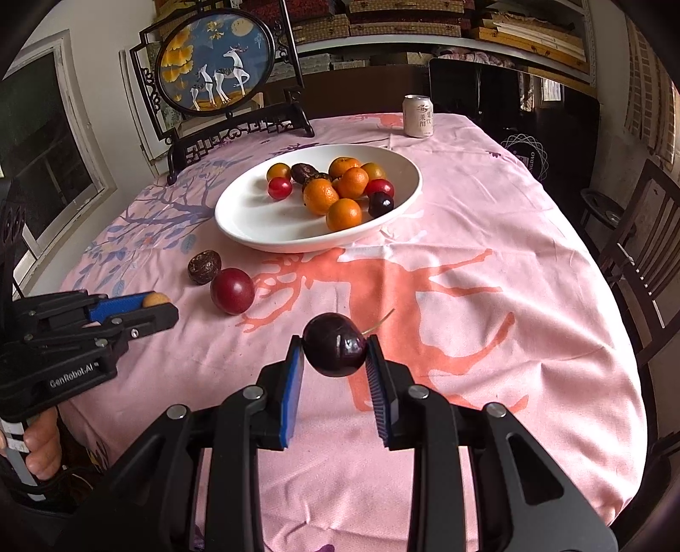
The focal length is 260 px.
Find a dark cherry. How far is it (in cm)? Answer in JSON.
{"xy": [335, 344], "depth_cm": 10.8}
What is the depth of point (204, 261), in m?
0.246
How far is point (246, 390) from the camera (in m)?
0.077
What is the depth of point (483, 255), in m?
0.218
